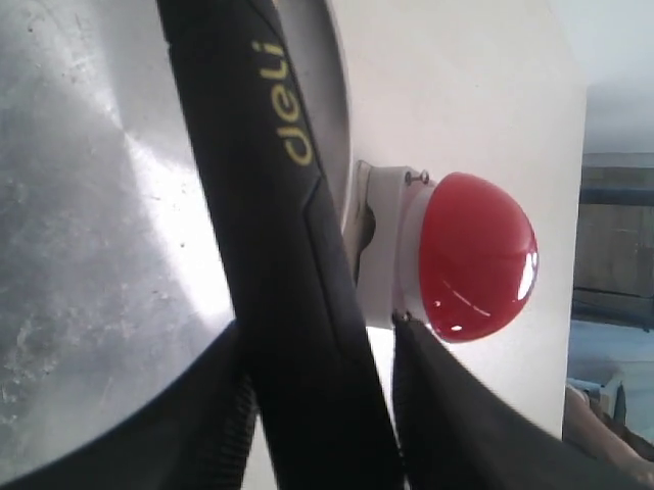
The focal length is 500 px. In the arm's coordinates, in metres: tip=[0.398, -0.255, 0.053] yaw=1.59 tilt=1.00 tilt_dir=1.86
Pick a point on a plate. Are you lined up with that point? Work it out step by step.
Plate: pixel (93, 255)
Where the gripper would land if lowered straight down: (153, 308)
Error right in the image ≈ -0.017 m
Error up in the image ≈ 0.019 m
Image right, in the arm's axes = (cos(yaw), sin(yaw)) = (cos(1.59), sin(1.59)) = (-0.019, 1.000)
Image up, in the arm's axes = (-sin(yaw), cos(yaw)) = (-1.000, -0.019)
Move = error right · image right + error up · image up = -0.017 · (-0.019, 1.000) + 0.019 · (-1.000, -0.019) = (-0.019, -0.017) m
Target = tip + move = (0.398, -0.255) + (-0.019, -0.017) = (0.379, -0.272) m
Length of the move = √((-0.019)² + (-0.017)²) = 0.025 m
Lined up (within 0.02 m)? 0.025 ≥ 0.02, so no
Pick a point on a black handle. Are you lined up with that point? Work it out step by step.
Black handle: pixel (275, 203)
Where the gripper would land if lowered straight down: (153, 308)
Error right in the image ≈ -0.025 m (measured parallel to the ground, though from here the point appears right of the landing spot)
Error up in the image ≈ 0.038 m
Image right, in the arm's axes = (cos(yaw), sin(yaw)) = (cos(1.59), sin(1.59)) = (-0.019, 1.000)
Image up, in the arm's axes = (-sin(yaw), cos(yaw)) = (-1.000, -0.019)
Move = error right · image right + error up · image up = -0.025 · (-0.019, 1.000) + 0.038 · (-1.000, -0.019) = (-0.038, -0.026) m
Target = tip + move = (0.398, -0.255) + (-0.038, -0.026) = (0.360, -0.281) m
Length of the move = √((-0.038)² + (-0.026)²) = 0.046 m
Lined up (within 0.02 m)? 0.046 ≥ 0.02, so no
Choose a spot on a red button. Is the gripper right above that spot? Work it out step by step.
Red button: pixel (476, 255)
Where the gripper would land if lowered straight down: (153, 308)
Error right in the image ≈ 0.135 m
Error up in the image ≈ 0.001 m
Image right, in the arm's axes = (cos(yaw), sin(yaw)) = (cos(1.59), sin(1.59)) = (-0.019, 1.000)
Image up, in the arm's axes = (-sin(yaw), cos(yaw)) = (-1.000, -0.019)
Move = error right · image right + error up · image up = 0.135 · (-0.019, 1.000) + 0.001 · (-1.000, -0.019) = (-0.004, 0.135) m
Target = tip + move = (0.398, -0.255) + (-0.004, 0.135) = (0.394, -0.120) m
Length of the move = √((-0.004)² + 0.135²) = 0.135 m
Lined up (within 0.02 m)? 0.135 ≥ 0.02, so no
